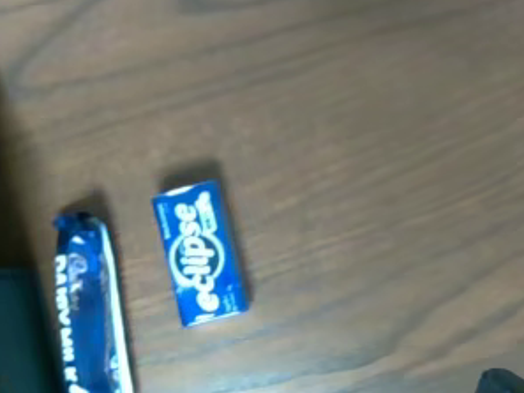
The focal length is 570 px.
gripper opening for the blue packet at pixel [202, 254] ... 1.5 inches
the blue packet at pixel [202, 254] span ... 3.0 inches
